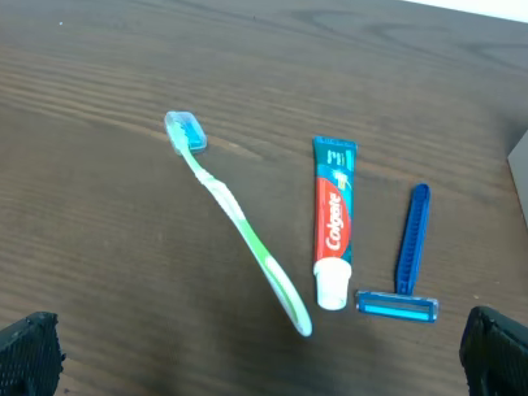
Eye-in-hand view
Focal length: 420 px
Query: depth of the blue plastic razor @ x=398, y=305
[meters]
Result: 0.242 m
Query: how far do I still have to push forward to be even with the toothbrush @ x=185, y=130
[meters]
Result: 0.232 m
Query: am i left of the toothbrush @ x=185, y=130
Write 1 for yes and 0 for no.
Result: 0
Query: What side-to-side motion aligns the claw with the blue plastic razor @ x=398, y=305 (meters)?
Result: 0.084 m to the right
Query: if the hand moves 0.4 m straight ahead, does it still fall short of the toothpaste tube @ x=334, y=151
Write 1 for yes and 0 for no.
Result: 0
